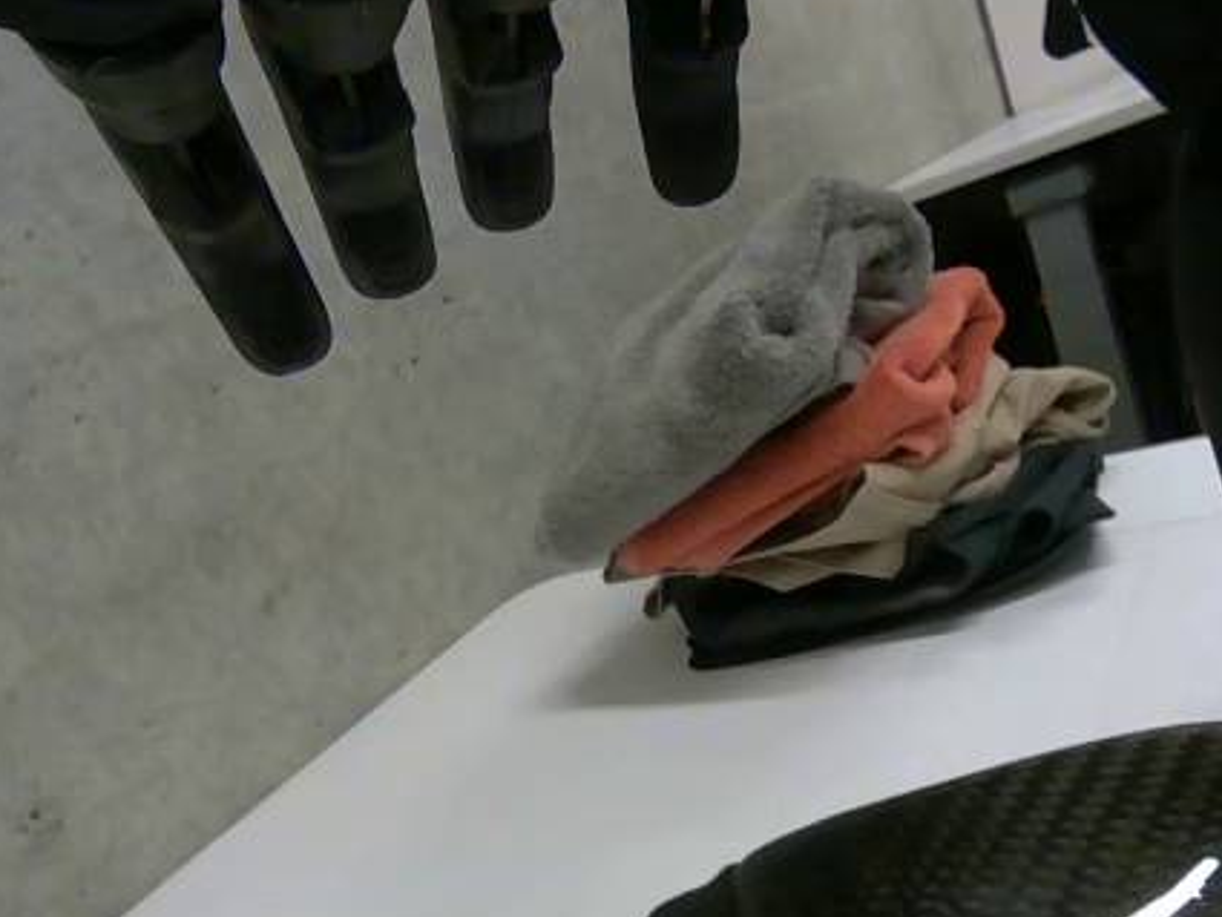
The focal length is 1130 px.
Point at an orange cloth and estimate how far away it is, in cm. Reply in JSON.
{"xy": [927, 369], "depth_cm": 53.8}
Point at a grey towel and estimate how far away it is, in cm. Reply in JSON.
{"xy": [766, 326], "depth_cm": 49.8}
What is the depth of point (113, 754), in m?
0.666
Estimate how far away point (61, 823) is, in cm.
63.6
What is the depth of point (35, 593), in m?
0.641
